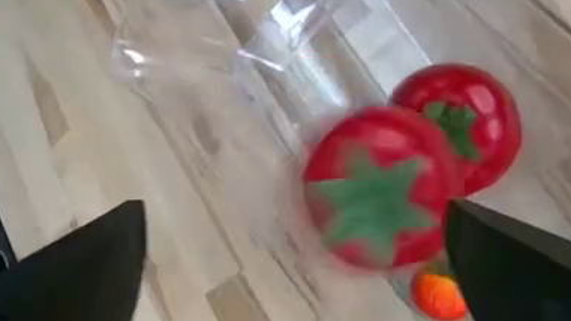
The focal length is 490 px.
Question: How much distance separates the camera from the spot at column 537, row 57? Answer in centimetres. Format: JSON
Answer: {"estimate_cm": 27.7}

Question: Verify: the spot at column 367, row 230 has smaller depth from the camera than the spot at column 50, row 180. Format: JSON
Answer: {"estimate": true}

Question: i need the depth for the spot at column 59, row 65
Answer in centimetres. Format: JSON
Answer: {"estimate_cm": 44.1}

